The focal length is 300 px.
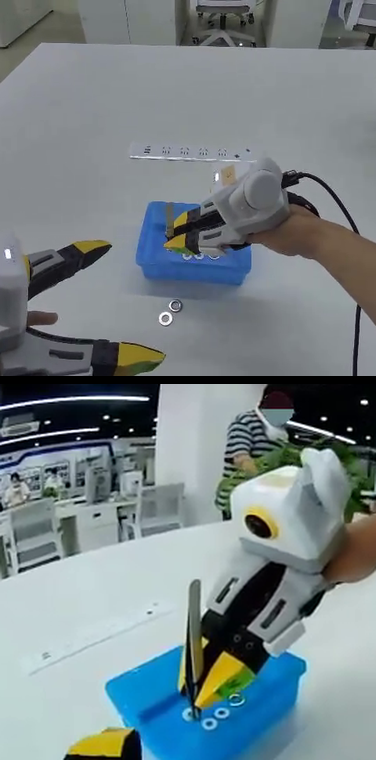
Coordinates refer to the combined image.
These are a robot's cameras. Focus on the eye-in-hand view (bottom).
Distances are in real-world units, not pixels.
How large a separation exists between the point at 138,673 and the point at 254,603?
14.0 centimetres

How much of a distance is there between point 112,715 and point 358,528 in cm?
31.1

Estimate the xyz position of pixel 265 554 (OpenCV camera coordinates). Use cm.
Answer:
(6.0, -1.4, 22.4)

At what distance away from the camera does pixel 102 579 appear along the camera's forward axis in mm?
721

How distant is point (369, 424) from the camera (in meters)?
4.07

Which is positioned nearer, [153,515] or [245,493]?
[245,493]

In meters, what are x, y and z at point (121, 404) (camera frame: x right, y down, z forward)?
(-1.478, -2.993, 4.724)

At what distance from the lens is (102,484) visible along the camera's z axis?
3.21 m

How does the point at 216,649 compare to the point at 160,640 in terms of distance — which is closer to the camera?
the point at 216,649

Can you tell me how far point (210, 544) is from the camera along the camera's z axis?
0.95 metres

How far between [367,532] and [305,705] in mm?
189

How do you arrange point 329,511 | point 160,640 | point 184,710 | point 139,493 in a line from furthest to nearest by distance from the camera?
point 139,493
point 160,640
point 184,710
point 329,511

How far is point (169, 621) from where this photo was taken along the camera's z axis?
485mm

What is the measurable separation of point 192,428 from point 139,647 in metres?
3.22

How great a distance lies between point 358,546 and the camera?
8.19 inches

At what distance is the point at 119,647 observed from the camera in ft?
1.39

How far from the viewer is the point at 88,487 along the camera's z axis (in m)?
3.17
